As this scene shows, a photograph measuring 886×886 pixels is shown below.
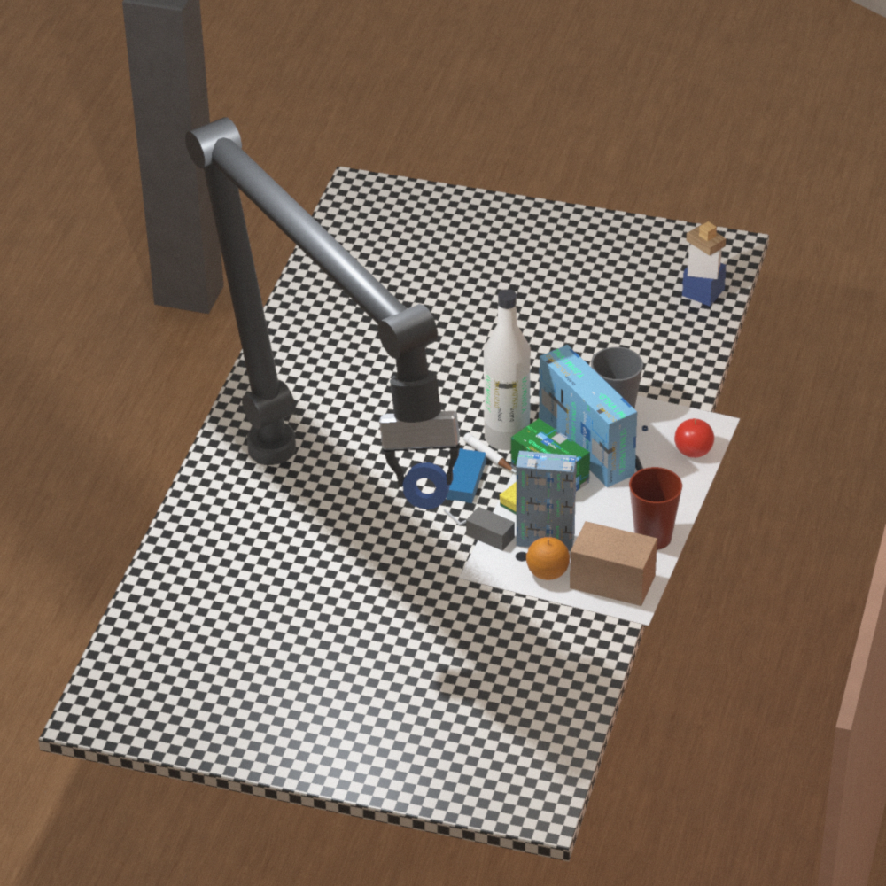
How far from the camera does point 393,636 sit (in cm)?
442.1

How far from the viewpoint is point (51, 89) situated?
6.902m

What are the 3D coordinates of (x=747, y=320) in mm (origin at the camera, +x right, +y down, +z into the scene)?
(663, -267, 6209)

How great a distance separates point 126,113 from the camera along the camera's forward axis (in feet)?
22.376

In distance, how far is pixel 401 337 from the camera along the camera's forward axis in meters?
4.146

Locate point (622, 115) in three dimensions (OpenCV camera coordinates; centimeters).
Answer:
(42.7, -77.9, 678.4)

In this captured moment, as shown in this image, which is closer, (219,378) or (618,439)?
(618,439)

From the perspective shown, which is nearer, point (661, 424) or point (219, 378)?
point (661, 424)

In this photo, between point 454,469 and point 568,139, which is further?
point 568,139

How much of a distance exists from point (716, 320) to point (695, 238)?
0.488ft

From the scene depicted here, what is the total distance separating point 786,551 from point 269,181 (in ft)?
5.685

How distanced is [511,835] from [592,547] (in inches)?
21.07

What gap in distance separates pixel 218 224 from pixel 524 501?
0.651 m

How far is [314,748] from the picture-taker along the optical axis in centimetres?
425.1

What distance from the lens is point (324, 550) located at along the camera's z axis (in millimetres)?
4566

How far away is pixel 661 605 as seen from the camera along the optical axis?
18.254ft

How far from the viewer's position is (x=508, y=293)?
4567mm

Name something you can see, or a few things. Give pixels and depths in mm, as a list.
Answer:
- cube [707,231]: 4929 mm
